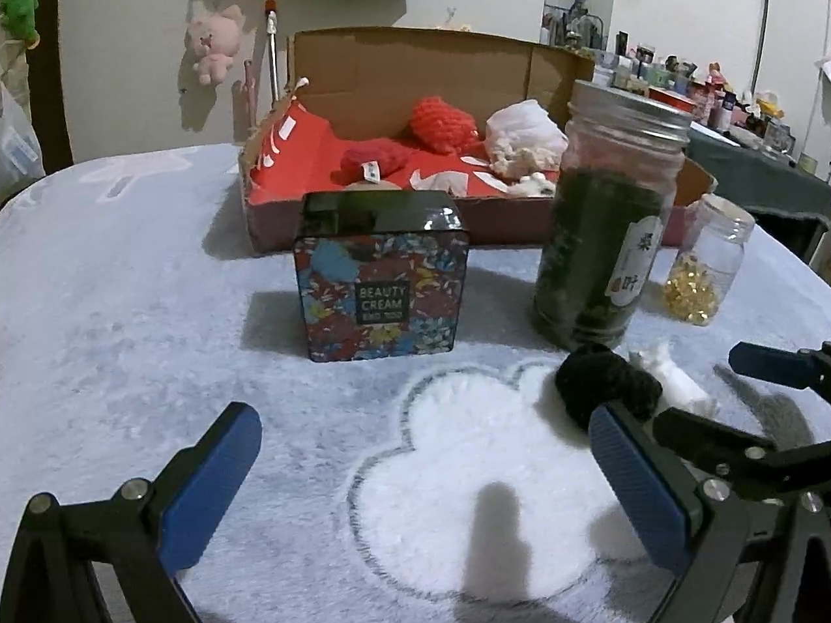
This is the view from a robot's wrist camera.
In this image, which is closer: the cardboard box or the Beauty Cream tin? Answer in JSON.
=> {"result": "Beauty Cream tin"}
Set the gripper width for the Beauty Cream tin: how wide is it (millimeters)? Answer in JSON.
=> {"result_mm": 68}
At what distance from the camera does the fluffy pale-blue table cover appear (millimeters)? Answer in JSON.
=> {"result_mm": 191}
